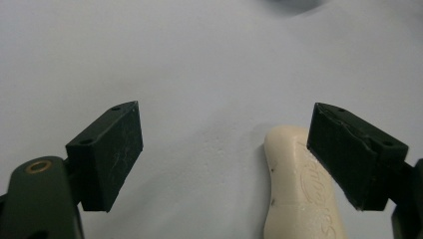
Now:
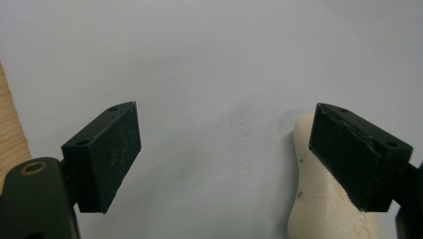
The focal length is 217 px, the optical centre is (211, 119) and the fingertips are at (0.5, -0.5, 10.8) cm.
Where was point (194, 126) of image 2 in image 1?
[170, 142]
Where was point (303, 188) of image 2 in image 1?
[276, 196]
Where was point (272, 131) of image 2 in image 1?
[245, 145]
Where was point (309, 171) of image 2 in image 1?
[280, 179]
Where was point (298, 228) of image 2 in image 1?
[273, 234]
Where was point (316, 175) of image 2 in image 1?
[286, 183]
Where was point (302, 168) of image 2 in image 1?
[274, 177]
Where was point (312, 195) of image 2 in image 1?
[284, 201]
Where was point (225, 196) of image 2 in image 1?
[204, 209]
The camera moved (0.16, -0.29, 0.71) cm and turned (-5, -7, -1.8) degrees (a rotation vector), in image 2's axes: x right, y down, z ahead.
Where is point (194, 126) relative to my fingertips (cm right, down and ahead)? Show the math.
Same point in image 1: (170, 142)
Lens distortion: small
With the camera's turn undone = (170, 142) rotated by (5, 7, 1.8) degrees = (197, 122)
Parallax in y = 122 - 126 = -4 px, too small to triangulate
Depth by eye: about 15.7 cm
Right of the camera = (x - centre x) * depth / focal length = (194 - 211) * 15.7 / 217 = -1.2 cm
Down from the camera = (y - centre y) * depth / focal length = (126 - 119) * 15.7 / 217 = 0.5 cm
From the fingertips = (right, down, depth) - fingertips = (-1.2, 0.5, 15.7) - (0.5, -0.5, 10.8) = (-1.7, 1.0, 4.9) cm
Would closing now pinch that exact spot? no
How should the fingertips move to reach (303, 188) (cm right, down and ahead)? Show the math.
Same point in image 1: (276, 196)
Lens distortion: small
With the camera's turn undone = (276, 196) rotated by (5, 7, 1.8) degrees = (302, 181)
Parallax in y = 181 - 188 = -7 px, too small to triangulate
Depth by eye: about 13.0 cm
Right of the camera = (x - centre x) * depth / focal length = (303 - 211) * 13.0 / 217 = 5.5 cm
Down from the camera = (y - centre y) * depth / focal length = (188 - 119) * 13.0 / 217 = 4.1 cm
From the fingertips = (right, down, depth) - fingertips = (5.5, 4.1, 13.0) - (0.5, -0.5, 10.8) = (5.0, 4.6, 2.2) cm
Would closing now pinch that exact spot? no
